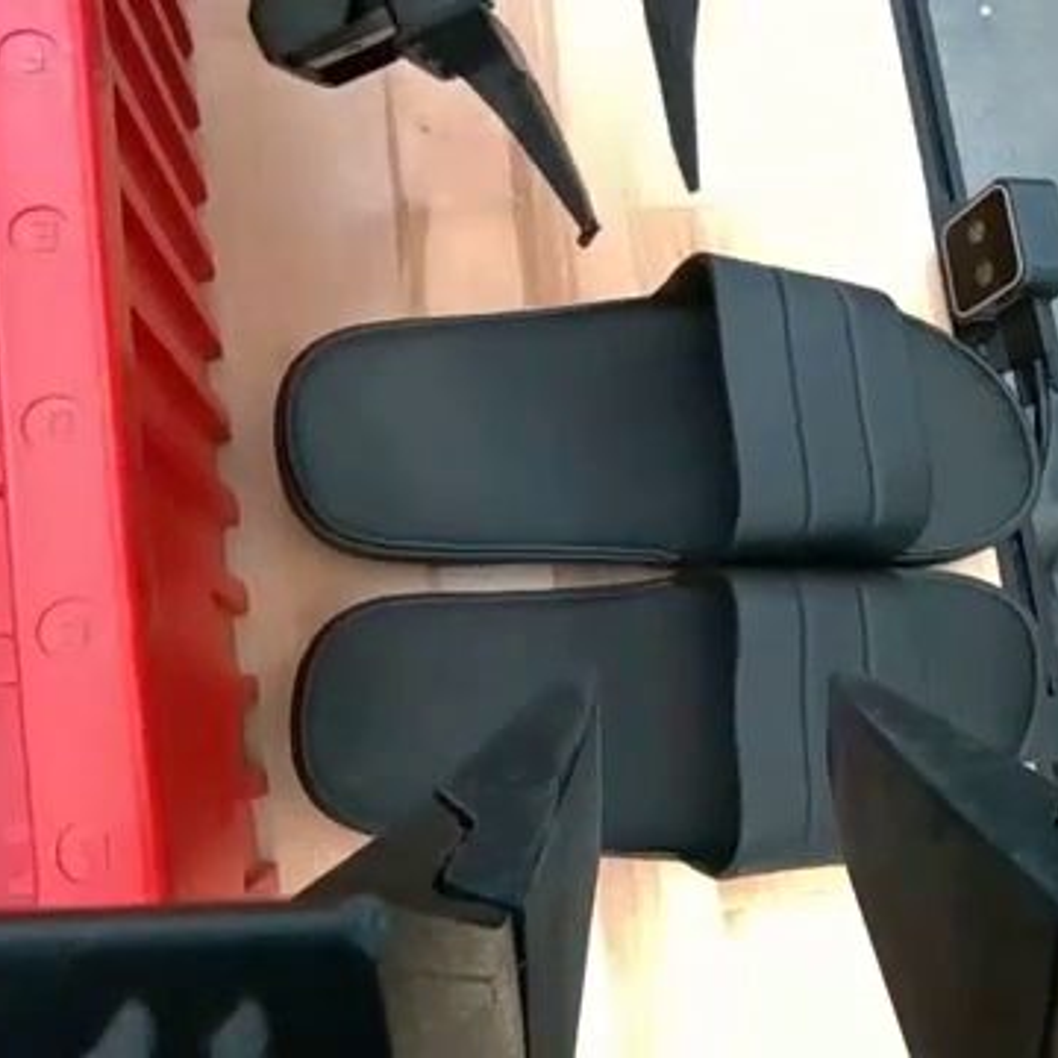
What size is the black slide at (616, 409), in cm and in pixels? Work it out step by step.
Real span ~ 28.2 cm
Endpoints: (280, 409), (1018, 409)
Span in pixels = 1018 - 280 = 738 px
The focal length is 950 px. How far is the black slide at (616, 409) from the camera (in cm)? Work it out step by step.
Distance from the camera = focal length * real span / span in pixels = 950 * 28.2 / 738 = 36.3 cm
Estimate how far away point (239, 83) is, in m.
0.376
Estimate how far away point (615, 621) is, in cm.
33.0
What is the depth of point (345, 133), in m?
0.381
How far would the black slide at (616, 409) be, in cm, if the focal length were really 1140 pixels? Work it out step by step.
Distance from the camera = focal length * real span / span in pixels = 1140 * 28.2 / 738 = 43.6 cm
